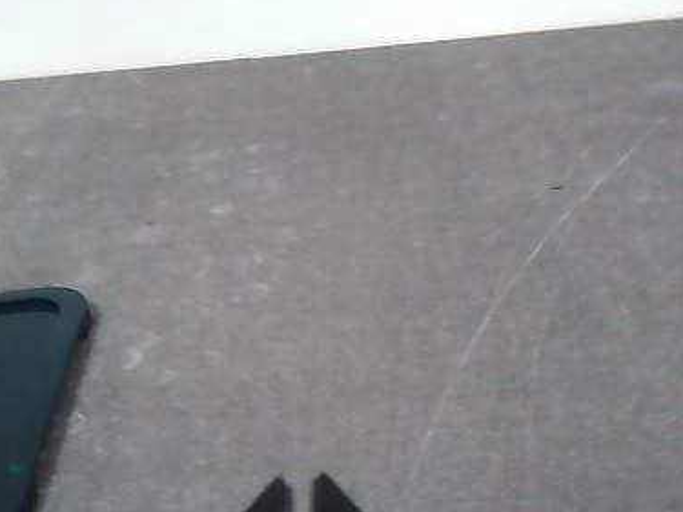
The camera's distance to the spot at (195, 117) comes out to 58.9 centimetres.
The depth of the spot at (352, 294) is 38.0 centimetres.
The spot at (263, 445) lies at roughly 29.6 centimetres from the camera.
